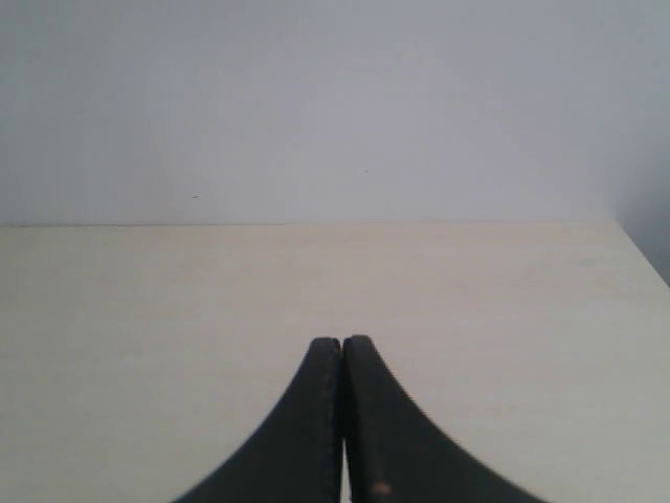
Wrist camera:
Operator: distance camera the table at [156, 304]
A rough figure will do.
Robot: 0.56 m.
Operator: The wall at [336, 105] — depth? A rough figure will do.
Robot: 0.57 m.
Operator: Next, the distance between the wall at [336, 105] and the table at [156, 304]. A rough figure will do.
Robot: 0.29 m.
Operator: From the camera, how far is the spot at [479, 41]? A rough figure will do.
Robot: 0.52 m.
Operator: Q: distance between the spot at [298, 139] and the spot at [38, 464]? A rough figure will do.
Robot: 0.39 m.
